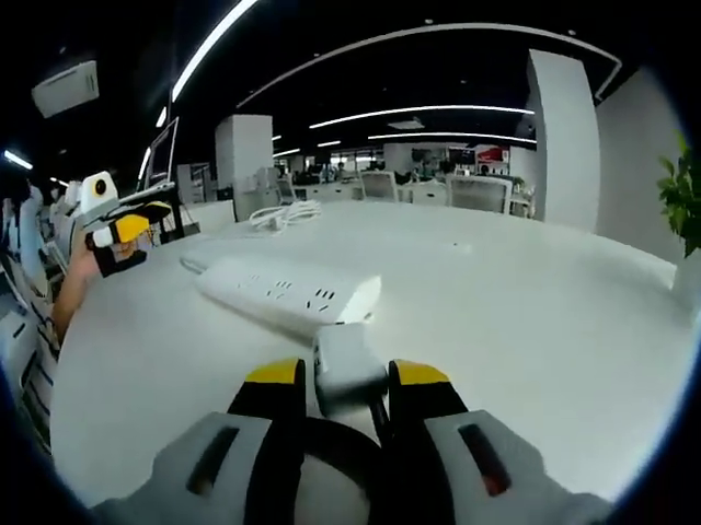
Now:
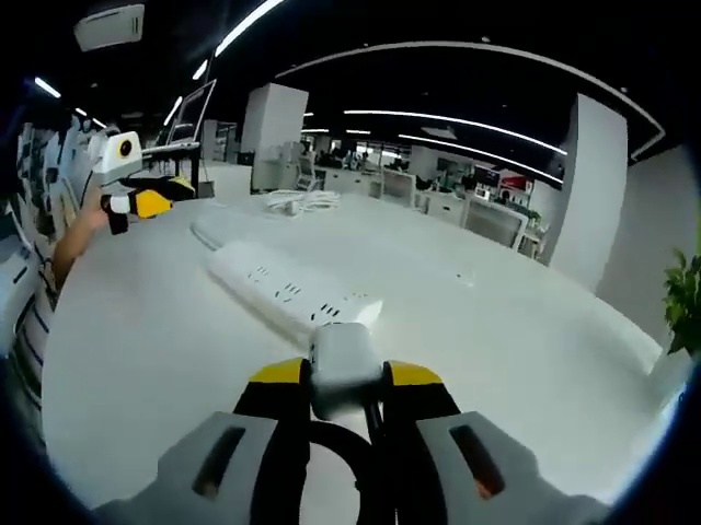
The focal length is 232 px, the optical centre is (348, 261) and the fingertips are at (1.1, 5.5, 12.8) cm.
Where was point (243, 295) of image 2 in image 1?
[237, 304]
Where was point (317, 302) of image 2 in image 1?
[311, 290]
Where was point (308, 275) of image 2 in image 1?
[299, 271]
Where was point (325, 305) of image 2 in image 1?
[320, 290]
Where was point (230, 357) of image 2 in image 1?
[230, 365]
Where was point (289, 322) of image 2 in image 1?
[285, 316]
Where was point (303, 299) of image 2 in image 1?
[296, 291]
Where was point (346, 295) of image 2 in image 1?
[341, 277]
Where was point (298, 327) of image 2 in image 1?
[295, 319]
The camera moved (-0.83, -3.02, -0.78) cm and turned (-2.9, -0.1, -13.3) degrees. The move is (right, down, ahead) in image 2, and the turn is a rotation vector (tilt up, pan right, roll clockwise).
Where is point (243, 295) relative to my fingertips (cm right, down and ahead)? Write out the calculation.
In image 1: (237, 304)
Lens distortion: too large to triangulate
Depth by eye: about 22.9 cm
Right of the camera: about -11.3 cm
Down from the camera: about 3.7 cm
From the fingertips = (right, down, depth) - fingertips = (-11.3, 3.7, 22.9) - (1.1, 5.5, 12.8) = (-12.4, -1.8, 10.1) cm
Between the fingers? no
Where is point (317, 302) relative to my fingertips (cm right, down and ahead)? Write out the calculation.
In image 1: (311, 290)
Lens distortion: small
With the camera's turn undone = (311, 290) rotated by (2.9, 0.1, 13.3) degrees = (307, 269)
Shift in y = 269 - 302 = -33 px
Pixels from centre = 269 - 261 = 8 px
Depth = (focal length * move down - pixels from centre * move ahead) / shift = (232 * (-3.02) - 8 * (-0.78)) / (-33) = (-700.64 - (-6.24)) / (-33) = -694.4 / (-33) = 21.0 cm
Right of the camera = (x - centre x) * depth / focal length = (317 - 348) * 21.0 / 232 = -2.8 cm
Down from the camera = (y - centre y) * depth / focal length = (302 - 261) * 21.0 / 232 = 3.7 cm
From the fingertips = (right, down, depth) - fingertips = (-2.8, 3.7, 21.0) - (1.1, 5.5, 12.8) = (-3.9, -1.8, 8.2) cm
Between the fingers? no
